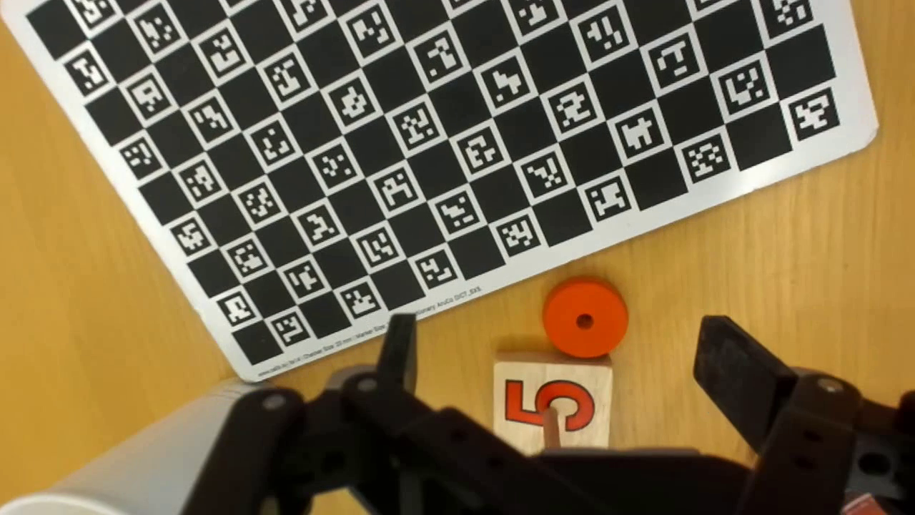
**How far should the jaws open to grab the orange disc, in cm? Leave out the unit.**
3.6

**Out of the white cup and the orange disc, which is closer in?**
white cup

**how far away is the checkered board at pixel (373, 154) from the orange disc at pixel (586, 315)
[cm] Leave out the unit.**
11.7

